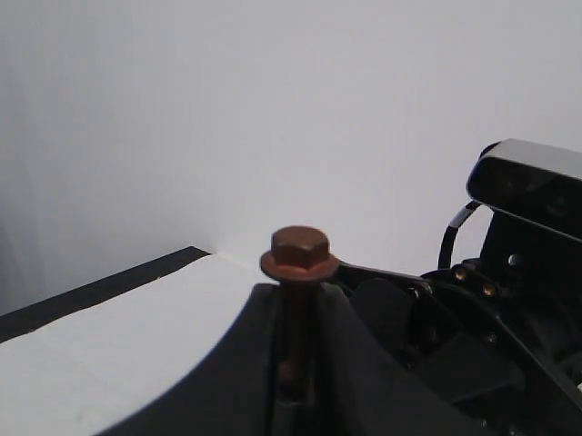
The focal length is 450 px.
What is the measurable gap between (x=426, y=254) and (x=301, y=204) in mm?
234

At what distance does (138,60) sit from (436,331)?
2.942 ft

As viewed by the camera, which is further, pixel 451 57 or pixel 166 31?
pixel 166 31

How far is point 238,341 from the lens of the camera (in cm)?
8.6

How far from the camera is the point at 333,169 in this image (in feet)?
2.545

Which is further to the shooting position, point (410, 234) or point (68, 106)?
point (68, 106)

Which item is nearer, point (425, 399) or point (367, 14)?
point (425, 399)

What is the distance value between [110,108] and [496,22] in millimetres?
765

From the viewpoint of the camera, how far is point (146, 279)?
75.5cm

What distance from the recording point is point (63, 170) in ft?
3.567

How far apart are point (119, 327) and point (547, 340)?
1.884ft

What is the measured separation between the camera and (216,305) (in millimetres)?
715

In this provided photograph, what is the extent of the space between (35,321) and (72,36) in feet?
2.183

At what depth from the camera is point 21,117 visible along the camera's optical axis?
1.121m

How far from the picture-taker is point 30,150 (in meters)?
1.129

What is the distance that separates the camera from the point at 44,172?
112.0 centimetres

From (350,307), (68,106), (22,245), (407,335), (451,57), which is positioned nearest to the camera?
(350,307)

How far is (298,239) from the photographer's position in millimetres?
109

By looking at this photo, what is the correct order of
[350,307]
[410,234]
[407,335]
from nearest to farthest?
[350,307] → [407,335] → [410,234]

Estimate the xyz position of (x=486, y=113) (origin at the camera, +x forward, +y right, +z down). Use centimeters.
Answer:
(64.9, 27.9, -12.3)

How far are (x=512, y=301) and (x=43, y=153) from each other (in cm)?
117.5

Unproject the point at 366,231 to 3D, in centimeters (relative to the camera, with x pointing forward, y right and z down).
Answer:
(77.1, 12.8, 5.6)

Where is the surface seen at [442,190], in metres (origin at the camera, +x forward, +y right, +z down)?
(0.700, 0.234, -0.013)
